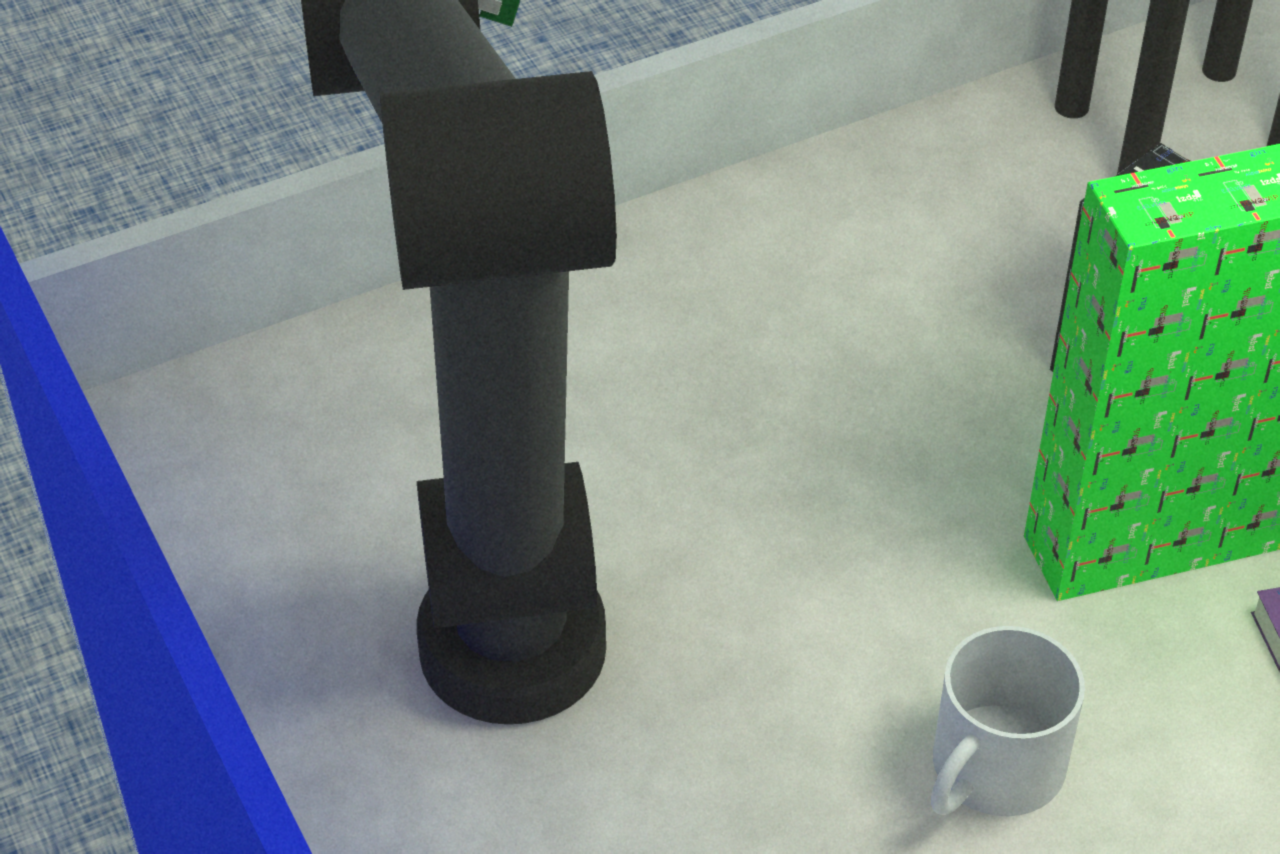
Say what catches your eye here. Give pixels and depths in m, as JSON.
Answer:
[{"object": "mug", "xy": [1009, 700], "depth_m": 1.473}]

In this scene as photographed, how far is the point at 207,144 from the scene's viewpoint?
2.821m

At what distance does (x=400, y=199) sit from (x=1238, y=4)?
99.1 cm

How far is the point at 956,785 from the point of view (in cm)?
141.7

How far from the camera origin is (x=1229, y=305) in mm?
1370

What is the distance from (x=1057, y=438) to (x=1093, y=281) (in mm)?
140

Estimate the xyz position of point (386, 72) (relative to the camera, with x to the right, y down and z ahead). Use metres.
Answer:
(-0.126, -0.177, 1.197)

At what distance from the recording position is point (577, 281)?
1739 mm

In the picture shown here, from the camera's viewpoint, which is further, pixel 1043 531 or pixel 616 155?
pixel 616 155

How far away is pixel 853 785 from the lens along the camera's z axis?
1.443 meters

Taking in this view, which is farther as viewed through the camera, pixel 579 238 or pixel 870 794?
pixel 870 794

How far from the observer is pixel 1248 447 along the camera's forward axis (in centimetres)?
147.5

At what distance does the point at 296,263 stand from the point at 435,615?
0.377m

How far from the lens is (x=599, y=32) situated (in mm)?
2963

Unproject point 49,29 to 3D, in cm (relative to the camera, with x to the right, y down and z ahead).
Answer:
(-72.9, -49.1, 296.8)

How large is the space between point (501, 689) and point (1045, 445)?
37.1cm

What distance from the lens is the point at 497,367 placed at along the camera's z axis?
117.9cm

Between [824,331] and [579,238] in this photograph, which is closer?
[579,238]
